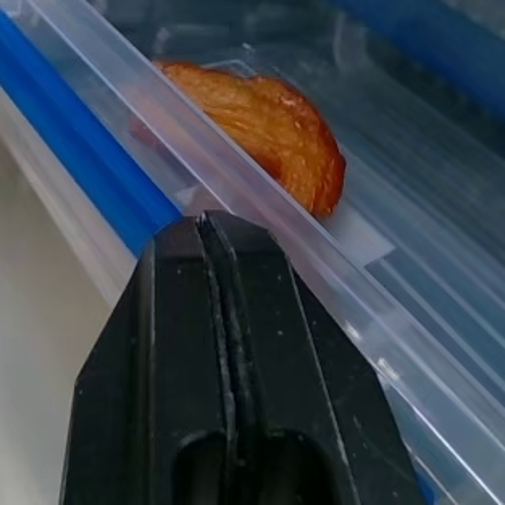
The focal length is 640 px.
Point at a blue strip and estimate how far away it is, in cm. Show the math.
Position in the image: (75, 136)
Edges: (46, 144), (87, 107)
Apparent size = sqrt((87 - 46)^2 + (144 - 107)^2) = 55 px
True size ≈ 1.4 cm
Depth = focal length * true size / apparent size = 640 * 1.4 / 55 = 16.3 cm
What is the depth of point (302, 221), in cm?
10.8
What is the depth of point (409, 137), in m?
0.29
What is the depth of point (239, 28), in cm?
30.5
